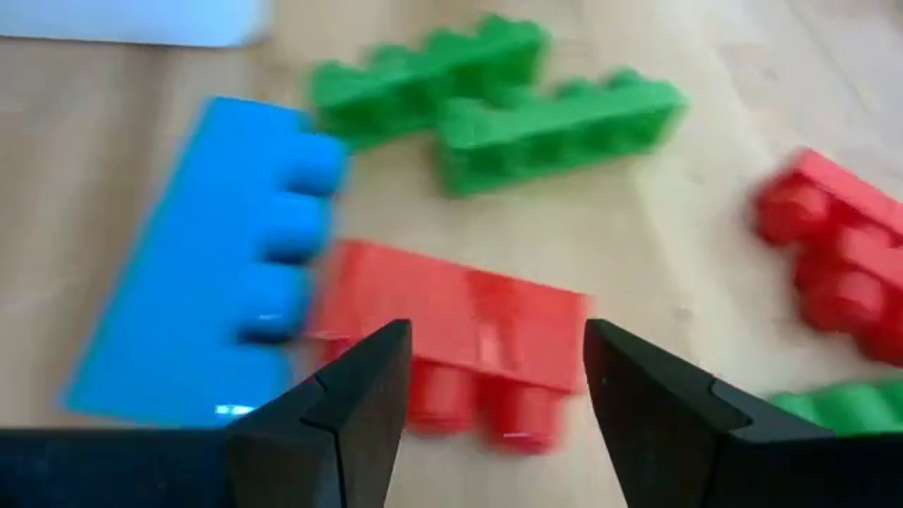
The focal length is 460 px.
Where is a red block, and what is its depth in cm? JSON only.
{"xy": [497, 323], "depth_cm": 16.1}
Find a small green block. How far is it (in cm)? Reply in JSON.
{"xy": [377, 100], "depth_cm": 20.8}
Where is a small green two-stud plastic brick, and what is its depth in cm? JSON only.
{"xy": [857, 408], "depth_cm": 18.2}
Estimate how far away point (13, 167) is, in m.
0.196
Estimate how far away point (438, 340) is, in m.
0.155
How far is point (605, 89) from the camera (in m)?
0.222
